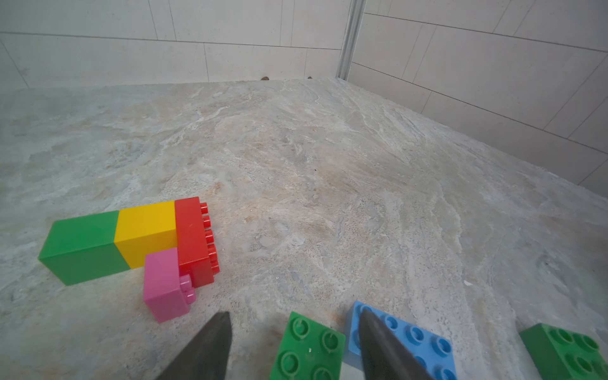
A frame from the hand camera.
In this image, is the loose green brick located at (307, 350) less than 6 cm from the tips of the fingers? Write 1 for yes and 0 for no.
1
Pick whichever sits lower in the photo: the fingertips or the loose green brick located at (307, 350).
the loose green brick located at (307, 350)
